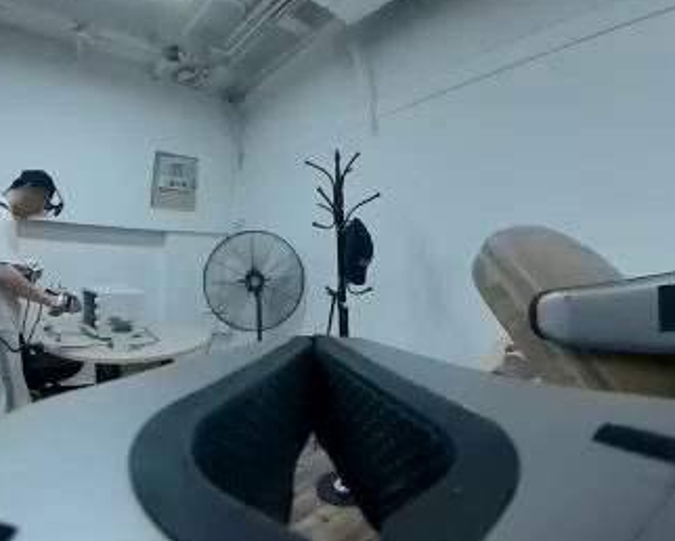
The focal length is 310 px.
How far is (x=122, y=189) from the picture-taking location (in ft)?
8.747

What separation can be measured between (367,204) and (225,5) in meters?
2.269

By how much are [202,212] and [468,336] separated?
112.19 inches

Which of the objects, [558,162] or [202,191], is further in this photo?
[202,191]

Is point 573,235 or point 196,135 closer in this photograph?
point 573,235

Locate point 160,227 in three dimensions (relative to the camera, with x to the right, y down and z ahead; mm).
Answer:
(-1811, -374, 2992)

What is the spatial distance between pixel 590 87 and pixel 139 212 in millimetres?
3715

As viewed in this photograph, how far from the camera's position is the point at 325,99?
2.540 m

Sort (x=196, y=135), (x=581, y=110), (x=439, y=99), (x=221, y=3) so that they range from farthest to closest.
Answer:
(x=196, y=135), (x=221, y=3), (x=439, y=99), (x=581, y=110)

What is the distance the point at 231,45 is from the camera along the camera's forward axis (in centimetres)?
247.8

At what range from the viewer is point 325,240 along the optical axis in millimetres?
2592

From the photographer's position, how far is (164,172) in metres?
2.953

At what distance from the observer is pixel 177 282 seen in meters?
3.207

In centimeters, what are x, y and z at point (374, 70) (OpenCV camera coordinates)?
(31.8, -157.3, 219.9)

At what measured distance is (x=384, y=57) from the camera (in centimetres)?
212.3

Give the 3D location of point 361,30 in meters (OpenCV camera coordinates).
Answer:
(0.243, -2.055, 2.252)

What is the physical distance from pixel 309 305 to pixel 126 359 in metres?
1.515

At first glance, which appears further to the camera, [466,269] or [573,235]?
[466,269]

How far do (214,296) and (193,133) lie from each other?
1868mm

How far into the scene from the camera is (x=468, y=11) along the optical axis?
1.642 m

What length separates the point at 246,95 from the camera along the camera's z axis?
335.4 cm

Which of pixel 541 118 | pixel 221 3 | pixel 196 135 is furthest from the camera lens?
pixel 196 135

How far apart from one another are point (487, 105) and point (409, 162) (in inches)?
24.73
